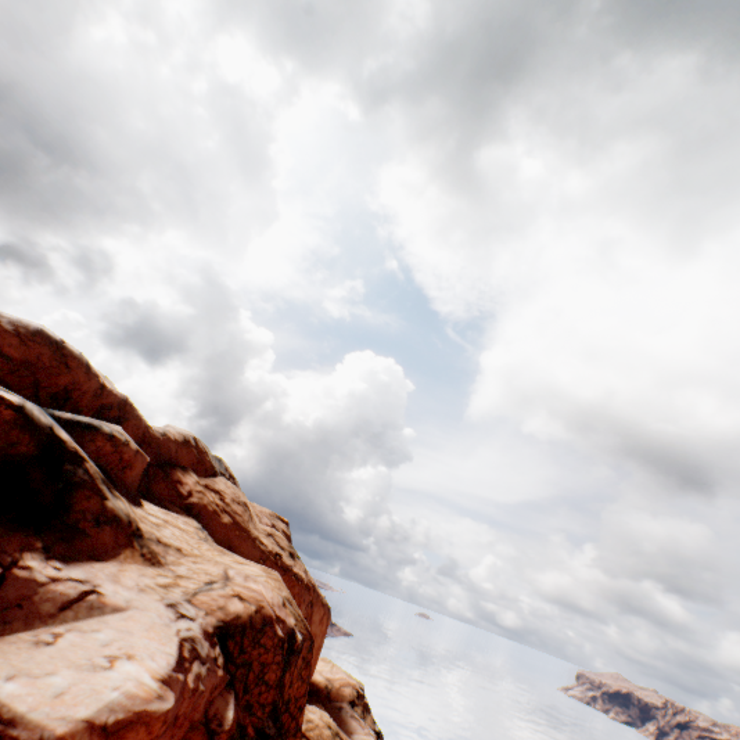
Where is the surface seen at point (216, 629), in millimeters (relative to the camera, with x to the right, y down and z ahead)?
(-5876, 9995, 16198)

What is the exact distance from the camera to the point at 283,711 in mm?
18595

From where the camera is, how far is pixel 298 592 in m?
32.6

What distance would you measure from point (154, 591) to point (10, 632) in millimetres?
4869

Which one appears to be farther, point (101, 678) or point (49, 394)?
point (49, 394)

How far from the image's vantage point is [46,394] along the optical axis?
2219 centimetres

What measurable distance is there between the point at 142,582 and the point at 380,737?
1386 inches

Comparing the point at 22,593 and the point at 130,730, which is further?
the point at 22,593

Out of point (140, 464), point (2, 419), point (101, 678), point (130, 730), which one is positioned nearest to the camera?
point (130, 730)

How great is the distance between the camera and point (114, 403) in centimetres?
2592

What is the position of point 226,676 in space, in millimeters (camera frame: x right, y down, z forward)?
(-5116, 10959, 14961)

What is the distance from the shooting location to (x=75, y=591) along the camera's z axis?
14.1m

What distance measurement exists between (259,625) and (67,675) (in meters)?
7.78

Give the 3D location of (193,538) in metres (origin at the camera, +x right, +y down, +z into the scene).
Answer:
(-9.74, 9.35, 23.54)

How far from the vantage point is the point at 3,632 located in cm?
1205

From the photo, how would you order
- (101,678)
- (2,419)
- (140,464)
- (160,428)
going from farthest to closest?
1. (160,428)
2. (140,464)
3. (2,419)
4. (101,678)

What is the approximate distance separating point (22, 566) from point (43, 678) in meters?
4.30

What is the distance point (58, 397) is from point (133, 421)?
508 cm

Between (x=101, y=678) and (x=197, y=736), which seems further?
(x=197, y=736)

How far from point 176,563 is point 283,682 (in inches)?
277

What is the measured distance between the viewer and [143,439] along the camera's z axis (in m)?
27.7

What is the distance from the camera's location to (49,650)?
1193cm

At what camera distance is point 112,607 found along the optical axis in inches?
569
